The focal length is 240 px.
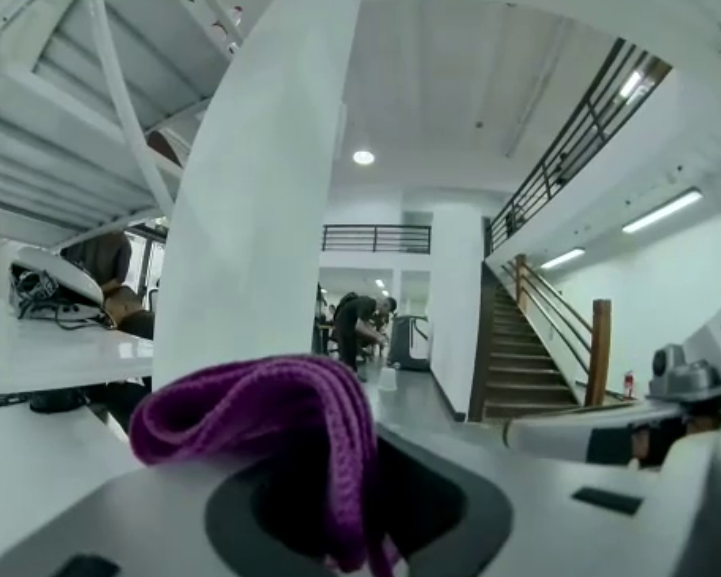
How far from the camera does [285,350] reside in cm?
43.7

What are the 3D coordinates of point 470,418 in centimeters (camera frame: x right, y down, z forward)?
(103.5, 120.0, 193.2)

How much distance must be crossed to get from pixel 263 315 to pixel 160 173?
1.300 feet

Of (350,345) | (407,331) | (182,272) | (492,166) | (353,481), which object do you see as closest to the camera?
(353,481)

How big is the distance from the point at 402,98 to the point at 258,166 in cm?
564.4

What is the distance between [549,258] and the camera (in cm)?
379.5

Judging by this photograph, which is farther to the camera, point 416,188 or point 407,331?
point 416,188

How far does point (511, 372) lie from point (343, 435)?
3.059 m

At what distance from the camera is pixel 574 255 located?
3220 mm

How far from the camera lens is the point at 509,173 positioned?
5.325 m

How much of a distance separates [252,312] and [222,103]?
0.457m

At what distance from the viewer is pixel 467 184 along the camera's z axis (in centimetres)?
557.3

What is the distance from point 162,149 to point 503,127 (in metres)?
6.467

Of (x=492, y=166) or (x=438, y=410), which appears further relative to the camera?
(x=492, y=166)

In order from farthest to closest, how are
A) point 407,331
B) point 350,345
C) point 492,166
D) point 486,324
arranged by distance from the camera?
point 492,166
point 407,331
point 350,345
point 486,324

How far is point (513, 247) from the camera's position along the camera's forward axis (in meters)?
4.075

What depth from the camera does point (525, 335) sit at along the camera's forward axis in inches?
118.00

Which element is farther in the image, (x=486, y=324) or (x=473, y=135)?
(x=473, y=135)

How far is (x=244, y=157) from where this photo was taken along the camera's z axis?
0.355 meters

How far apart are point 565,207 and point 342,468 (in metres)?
3.779

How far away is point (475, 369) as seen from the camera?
203.6 centimetres

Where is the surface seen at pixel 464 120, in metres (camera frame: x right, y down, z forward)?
(2.337, -3.823, 4.605)

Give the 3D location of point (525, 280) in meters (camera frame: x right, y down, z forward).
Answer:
(2.878, -0.170, 3.701)
